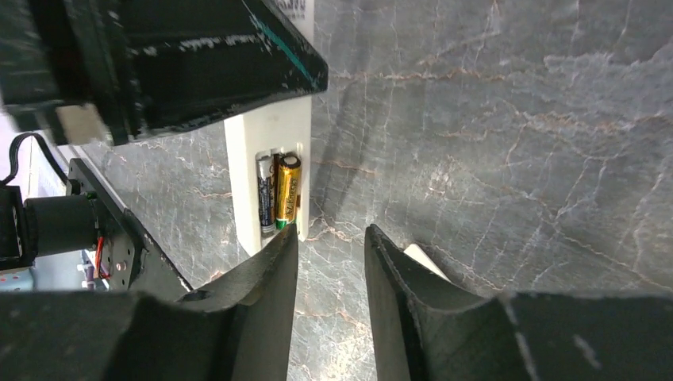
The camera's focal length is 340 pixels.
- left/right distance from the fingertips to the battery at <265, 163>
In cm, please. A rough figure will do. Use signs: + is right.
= -3
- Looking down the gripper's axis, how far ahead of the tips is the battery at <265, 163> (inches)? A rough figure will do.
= 1
